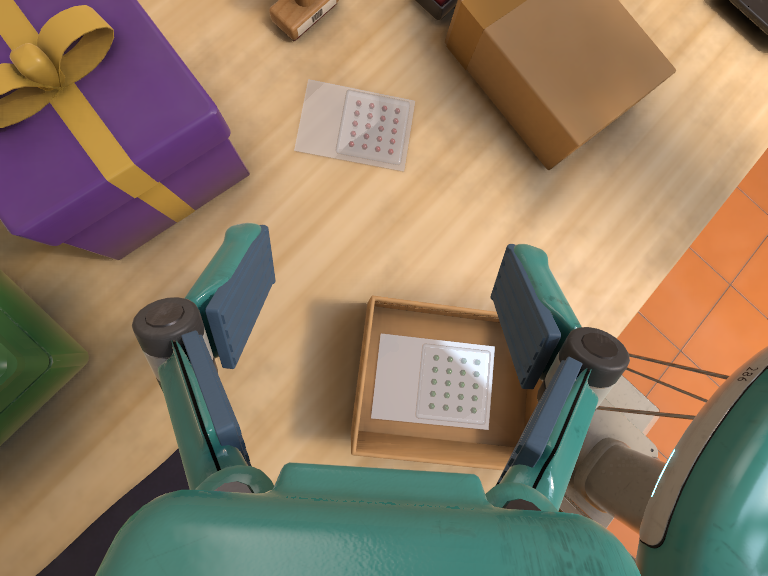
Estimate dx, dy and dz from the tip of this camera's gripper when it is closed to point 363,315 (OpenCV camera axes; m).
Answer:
(-0.018, 0.030, 0.195)

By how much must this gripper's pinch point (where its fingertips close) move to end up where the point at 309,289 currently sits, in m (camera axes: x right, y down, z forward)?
(-0.065, 0.007, 0.194)

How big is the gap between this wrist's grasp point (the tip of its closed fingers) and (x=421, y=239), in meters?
0.214

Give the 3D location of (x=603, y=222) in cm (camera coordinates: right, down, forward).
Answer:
(20.7, -6.2, 36.2)

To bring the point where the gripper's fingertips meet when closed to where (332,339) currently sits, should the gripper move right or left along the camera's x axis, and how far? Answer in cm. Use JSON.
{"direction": "left", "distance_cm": 4.4}

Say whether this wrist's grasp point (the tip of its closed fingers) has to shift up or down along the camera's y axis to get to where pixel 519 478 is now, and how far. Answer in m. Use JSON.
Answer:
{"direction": "down", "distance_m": 0.045}

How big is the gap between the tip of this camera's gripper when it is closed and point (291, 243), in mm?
216

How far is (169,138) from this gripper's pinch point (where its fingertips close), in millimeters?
184

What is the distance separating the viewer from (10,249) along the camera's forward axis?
1.025ft

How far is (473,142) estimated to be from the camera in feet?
1.181

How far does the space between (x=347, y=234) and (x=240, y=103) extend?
0.153 meters

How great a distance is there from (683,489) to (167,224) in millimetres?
526

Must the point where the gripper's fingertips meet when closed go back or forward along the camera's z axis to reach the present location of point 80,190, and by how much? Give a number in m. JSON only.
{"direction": "forward", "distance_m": 0.089}

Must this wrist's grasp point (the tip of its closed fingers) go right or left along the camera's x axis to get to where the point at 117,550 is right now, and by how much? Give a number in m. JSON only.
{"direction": "left", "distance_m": 0.033}

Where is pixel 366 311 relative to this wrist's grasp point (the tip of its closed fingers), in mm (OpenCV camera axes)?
(-15, 26, 190)

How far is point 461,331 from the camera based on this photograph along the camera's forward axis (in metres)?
0.335

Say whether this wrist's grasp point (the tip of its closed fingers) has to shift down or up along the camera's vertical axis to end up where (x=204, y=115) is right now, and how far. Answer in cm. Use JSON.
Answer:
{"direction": "up", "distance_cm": 10.0}

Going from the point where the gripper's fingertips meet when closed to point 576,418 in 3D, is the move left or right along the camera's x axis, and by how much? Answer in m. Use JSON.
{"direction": "right", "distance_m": 0.043}

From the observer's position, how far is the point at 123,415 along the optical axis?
30.5 cm

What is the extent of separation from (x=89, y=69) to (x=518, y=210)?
33.3 centimetres
